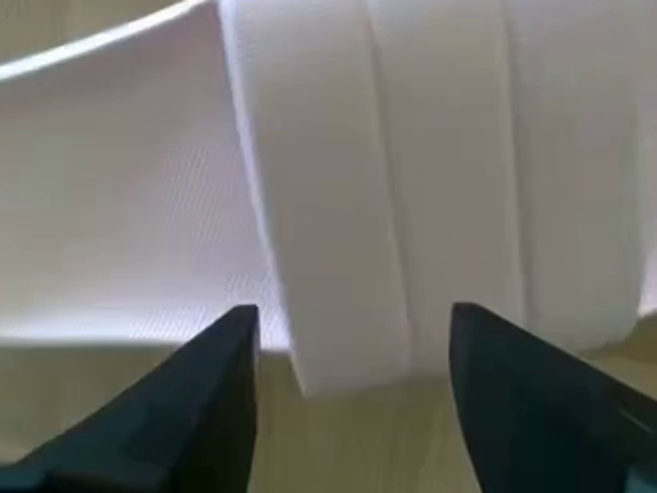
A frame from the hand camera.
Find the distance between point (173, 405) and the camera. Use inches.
Roughly 2.8 in.
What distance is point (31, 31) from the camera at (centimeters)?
34.2 cm.
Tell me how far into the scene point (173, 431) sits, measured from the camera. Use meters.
It's 0.064 m away.
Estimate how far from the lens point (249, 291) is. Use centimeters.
Close to 18.7 cm.
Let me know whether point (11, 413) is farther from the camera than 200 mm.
yes
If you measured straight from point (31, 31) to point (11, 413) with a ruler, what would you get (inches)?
My estimate is 10.0 in.
